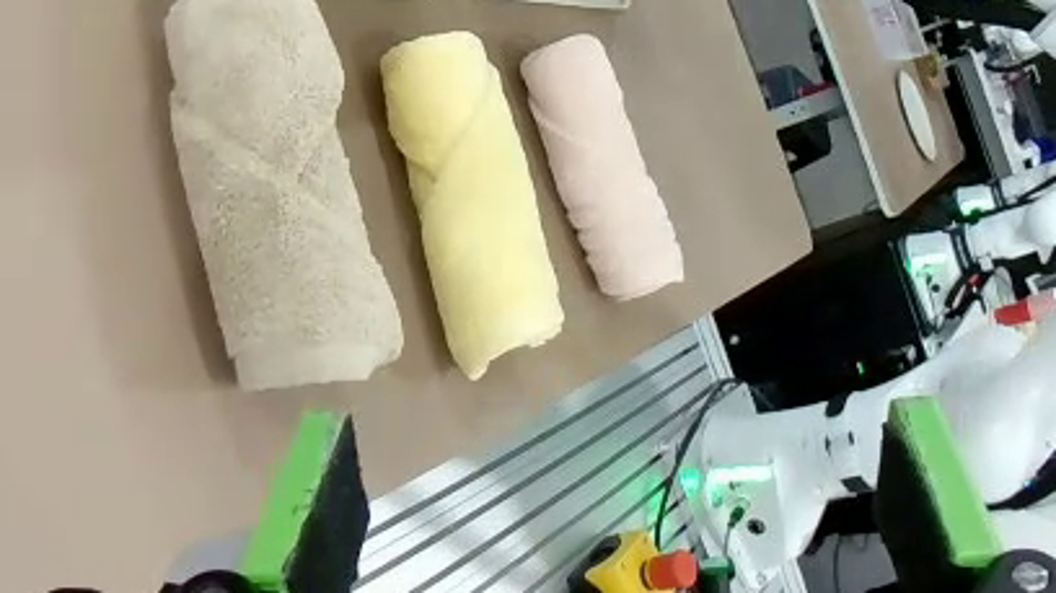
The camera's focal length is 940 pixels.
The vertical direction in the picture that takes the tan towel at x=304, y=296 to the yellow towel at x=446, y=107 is up.
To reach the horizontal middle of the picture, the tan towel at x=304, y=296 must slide right.
